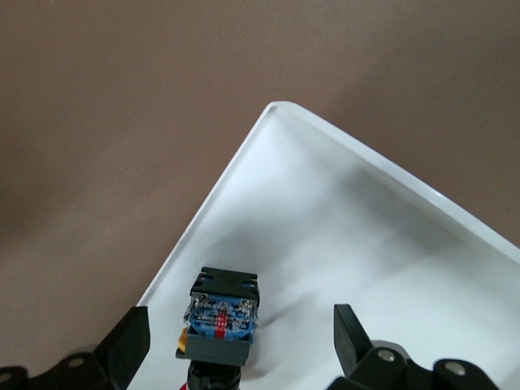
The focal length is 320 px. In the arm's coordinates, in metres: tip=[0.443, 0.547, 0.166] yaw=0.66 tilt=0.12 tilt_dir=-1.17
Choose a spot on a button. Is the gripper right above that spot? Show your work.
Button: pixel (220, 318)
Going straight down, the gripper lands at: (241, 310)
Gap right in the image ≈ -0.010 m
Gap up in the image ≈ -0.001 m
Image right, in the arm's axes = (cos(yaw), sin(yaw)) = (cos(0.66), sin(0.66)) = (0.790, 0.613)
Image up, in the arm's axes = (-sin(yaw), cos(yaw)) = (-0.613, 0.790)
Move = gap right × image right + gap up × image up = -0.010 × (0.790, 0.613) + (-0.001) × (-0.613, 0.790) = (-0.007, -0.007) m
Target = tip + move = (0.443, 0.547) + (-0.007, -0.007) = (0.436, 0.540) m
Distance to move = √((-0.007)² + (-0.007)²) = 0.010 m
Lined up (within 0.02 m)? 0.010 < 0.02, so yes
